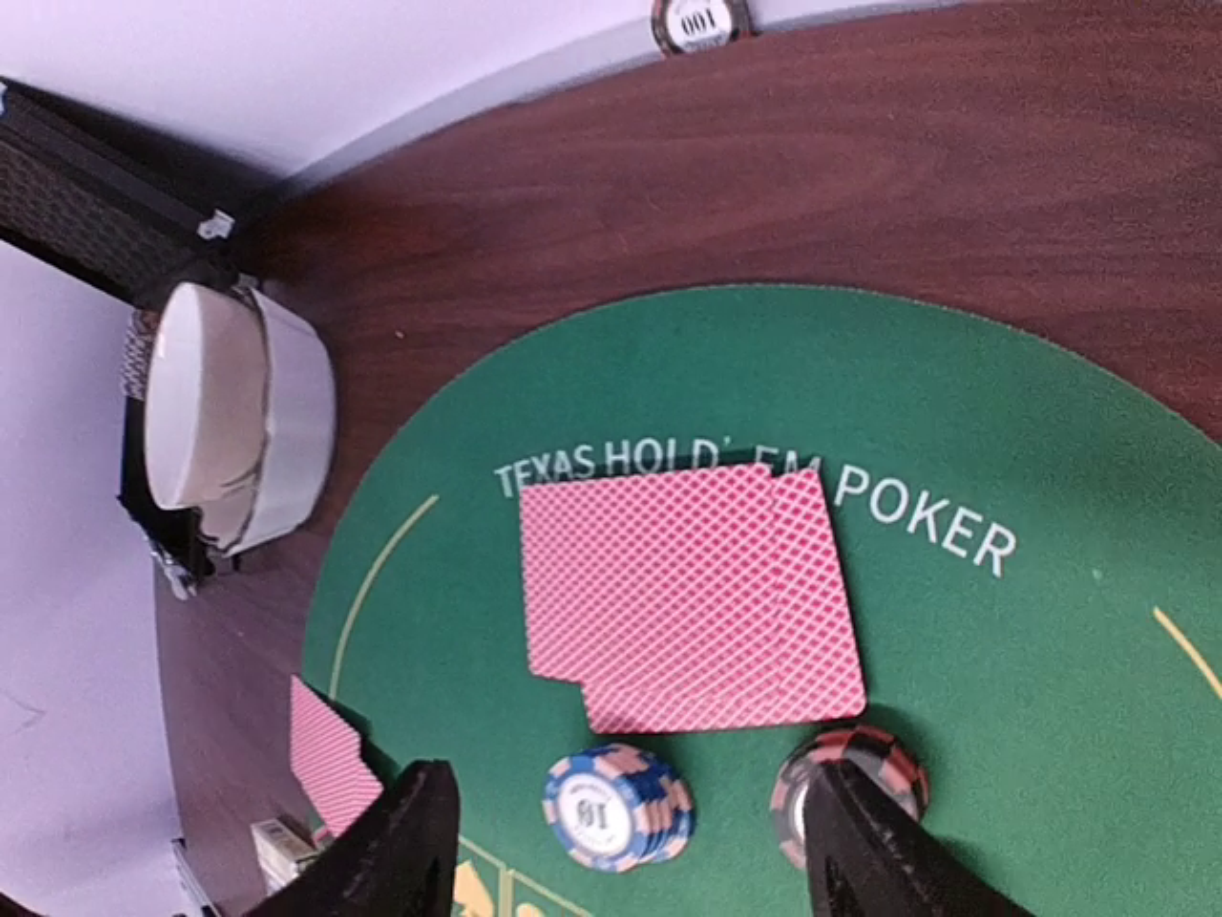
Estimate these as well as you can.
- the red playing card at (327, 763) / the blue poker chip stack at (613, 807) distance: 20.3 cm
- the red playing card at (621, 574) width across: 5.5 cm
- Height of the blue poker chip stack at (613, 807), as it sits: 2.0 cm
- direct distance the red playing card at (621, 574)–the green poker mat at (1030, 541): 11.3 cm
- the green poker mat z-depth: 12.7 cm
